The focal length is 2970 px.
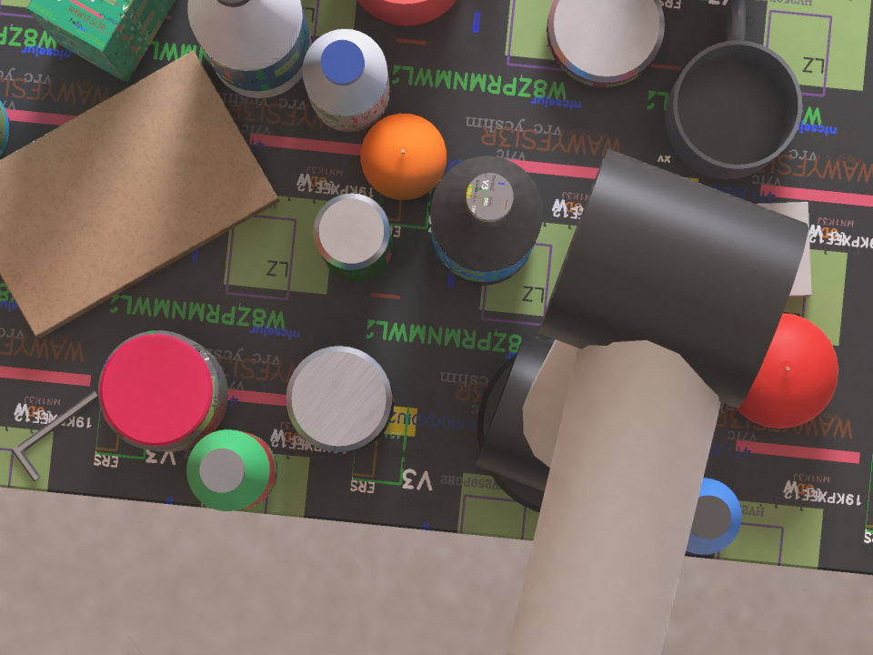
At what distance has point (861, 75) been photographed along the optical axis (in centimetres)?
219.2

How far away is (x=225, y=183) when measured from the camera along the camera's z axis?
2.16m

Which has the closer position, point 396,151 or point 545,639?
point 545,639

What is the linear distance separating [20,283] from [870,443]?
0.63 m

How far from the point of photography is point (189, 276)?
218.5cm

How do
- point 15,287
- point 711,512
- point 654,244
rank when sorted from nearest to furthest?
point 654,244 < point 711,512 < point 15,287

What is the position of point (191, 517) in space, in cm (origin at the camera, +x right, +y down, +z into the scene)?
(-25.6, 19.8, 310.0)

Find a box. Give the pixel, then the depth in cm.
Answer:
[123, 194], 216.2 cm

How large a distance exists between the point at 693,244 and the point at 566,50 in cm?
72.9

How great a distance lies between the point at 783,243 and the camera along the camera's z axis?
1.46 metres

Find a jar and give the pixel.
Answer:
[162, 391]

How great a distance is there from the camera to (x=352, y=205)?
205.3cm

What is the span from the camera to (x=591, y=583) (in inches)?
57.97

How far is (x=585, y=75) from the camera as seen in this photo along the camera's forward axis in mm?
2159

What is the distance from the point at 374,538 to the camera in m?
3.10

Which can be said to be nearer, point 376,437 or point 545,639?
point 545,639

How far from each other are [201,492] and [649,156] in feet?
1.39

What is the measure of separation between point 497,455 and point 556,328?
1.924 ft

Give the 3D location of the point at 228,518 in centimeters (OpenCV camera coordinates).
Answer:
(-21.7, 20.0, 310.0)
